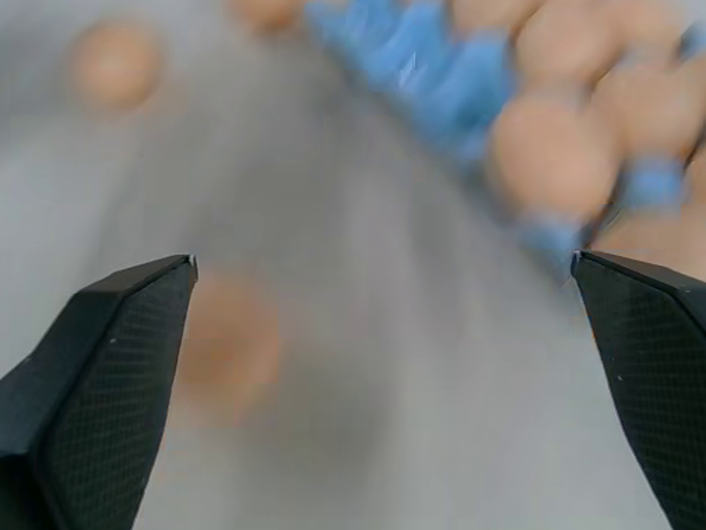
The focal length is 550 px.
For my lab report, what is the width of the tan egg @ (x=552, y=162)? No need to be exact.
5 cm
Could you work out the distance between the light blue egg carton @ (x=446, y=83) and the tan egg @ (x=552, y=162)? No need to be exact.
8 cm
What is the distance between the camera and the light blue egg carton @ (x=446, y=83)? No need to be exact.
25 cm
